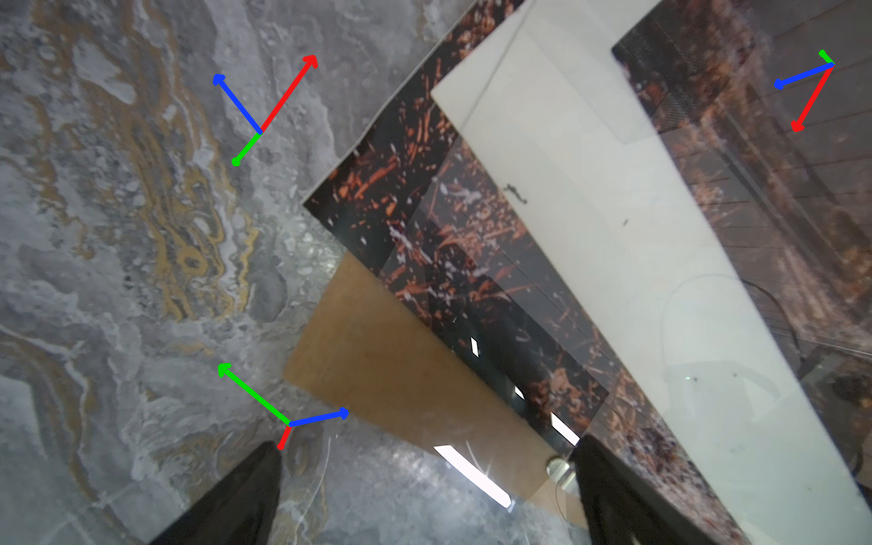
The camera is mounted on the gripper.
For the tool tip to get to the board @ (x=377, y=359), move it 1 inch to the left, 1 inch up and 1 inch forward.
